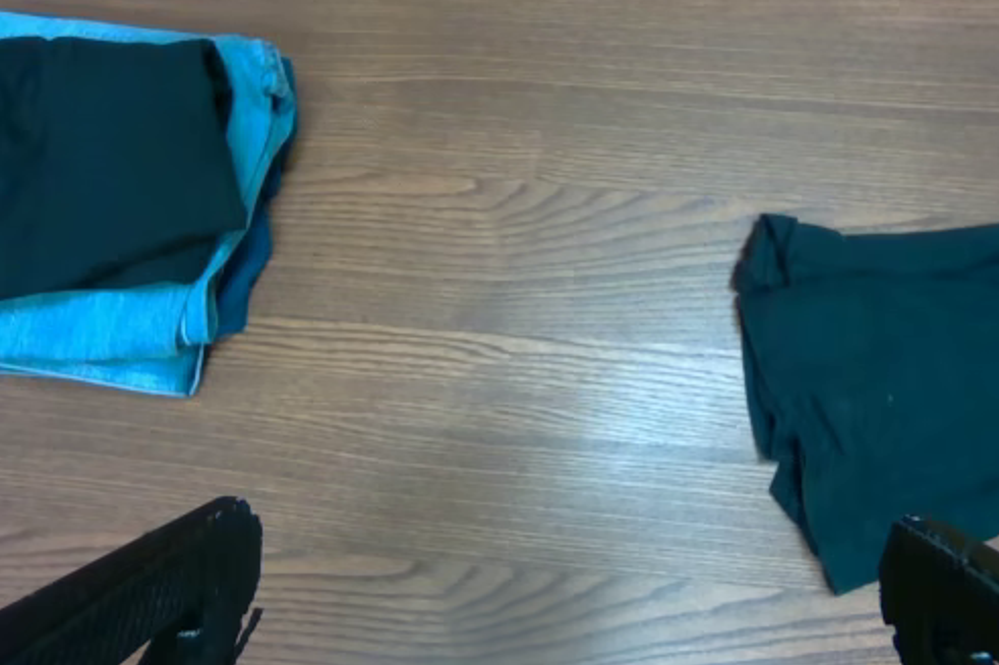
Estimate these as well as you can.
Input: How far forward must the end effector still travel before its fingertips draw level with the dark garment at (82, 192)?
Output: Approximately 12.5 inches.
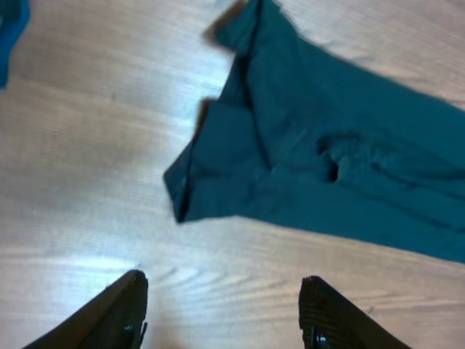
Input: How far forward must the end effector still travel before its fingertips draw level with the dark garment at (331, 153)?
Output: Approximately 9.9 inches.
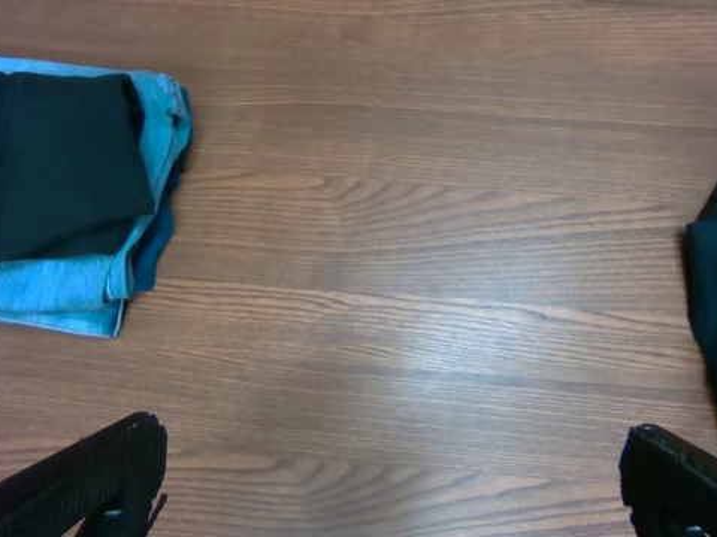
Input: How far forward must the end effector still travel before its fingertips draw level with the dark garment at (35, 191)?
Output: Approximately 12.3 inches.
